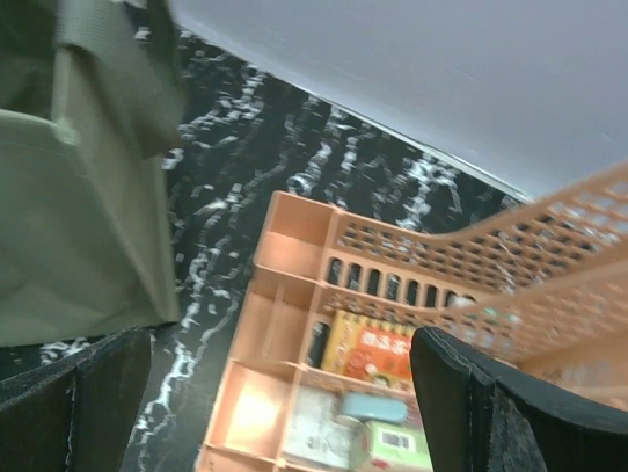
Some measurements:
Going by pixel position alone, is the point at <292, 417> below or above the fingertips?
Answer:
below
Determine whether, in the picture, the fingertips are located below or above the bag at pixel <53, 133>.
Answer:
below
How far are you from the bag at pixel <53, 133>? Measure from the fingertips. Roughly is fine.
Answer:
14 cm
